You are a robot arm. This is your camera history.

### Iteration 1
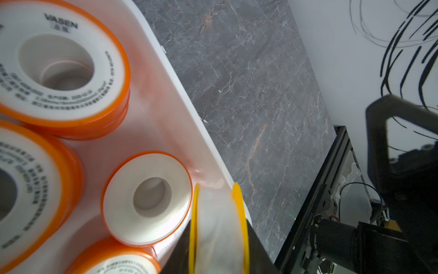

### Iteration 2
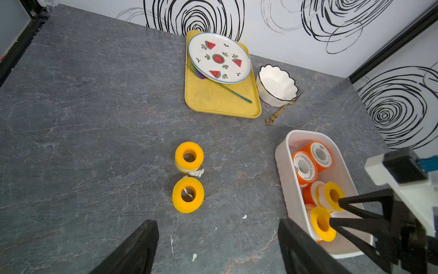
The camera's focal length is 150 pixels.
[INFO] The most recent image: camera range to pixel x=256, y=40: 56.3 centimeters
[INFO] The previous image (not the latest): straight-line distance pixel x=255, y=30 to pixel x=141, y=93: 23.5 centimeters
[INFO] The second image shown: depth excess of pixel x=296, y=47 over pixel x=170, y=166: 28.4 centimeters
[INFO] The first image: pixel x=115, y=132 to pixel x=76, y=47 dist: 6.6 centimeters
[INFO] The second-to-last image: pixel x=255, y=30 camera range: 27.1 centimeters
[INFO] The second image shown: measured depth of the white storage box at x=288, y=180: 34.2 centimeters
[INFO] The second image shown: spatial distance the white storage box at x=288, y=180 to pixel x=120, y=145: 36.2 centimeters
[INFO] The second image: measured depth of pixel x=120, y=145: 30.6 centimeters
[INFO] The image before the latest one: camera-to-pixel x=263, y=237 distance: 23.1 centimeters
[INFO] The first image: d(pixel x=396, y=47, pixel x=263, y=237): 44.3 centimeters
